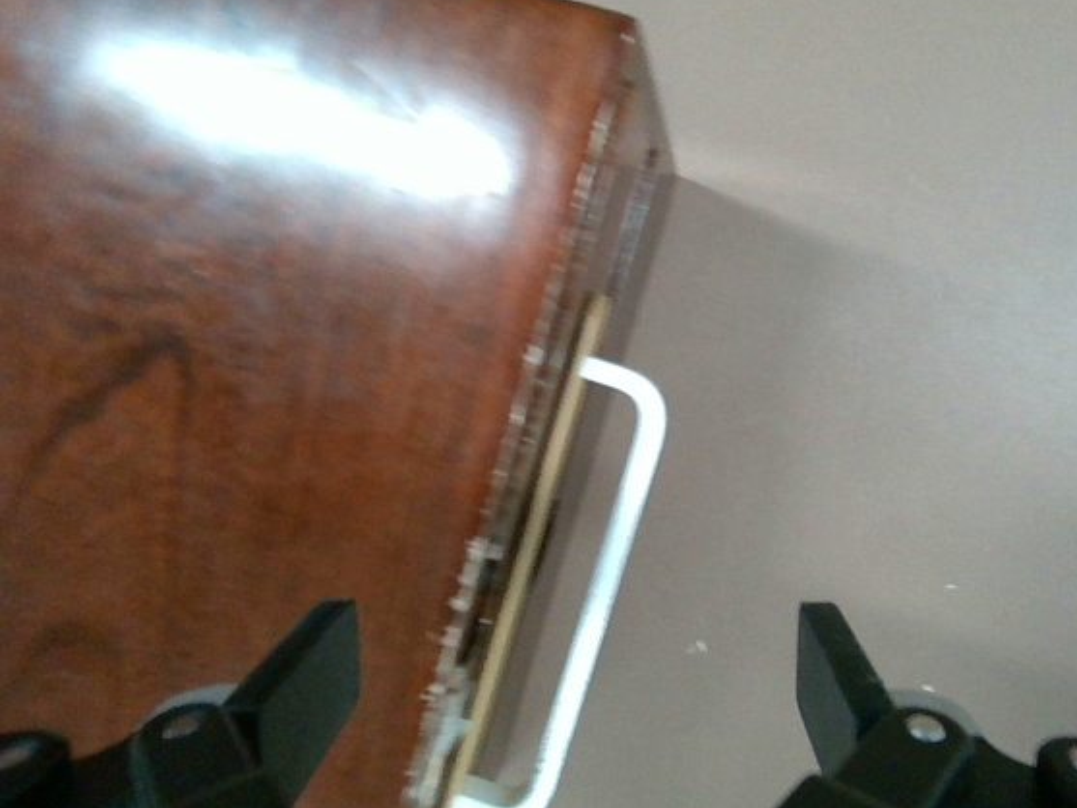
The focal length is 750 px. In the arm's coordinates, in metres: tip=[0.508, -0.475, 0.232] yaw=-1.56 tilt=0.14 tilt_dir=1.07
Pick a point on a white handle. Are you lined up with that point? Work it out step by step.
White handle: pixel (642, 470)
Going straight down, the gripper lands at: (626, 537)
Gap right in the image ~ 0.006 m
Gap up in the image ~ 0.023 m
Image right, in the arm's axes = (cos(yaw), sin(yaw)) = (cos(-1.56), sin(-1.56)) = (0.011, -1.000)
Image up, in the arm's axes = (-sin(yaw), cos(yaw)) = (1.000, 0.011)
Move = gap right * image right + gap up * image up = 0.006 * (0.011, -1.000) + 0.023 * (1.000, 0.011) = (0.023, -0.006) m
Target = tip + move = (0.508, -0.475) + (0.023, -0.006) = (0.531, -0.481) m
Length of the move = sqrt(0.023**2 + (-0.006)**2) = 0.024 m
Lined up (within 0.02 m)? 0.024 >= 0.02, so no
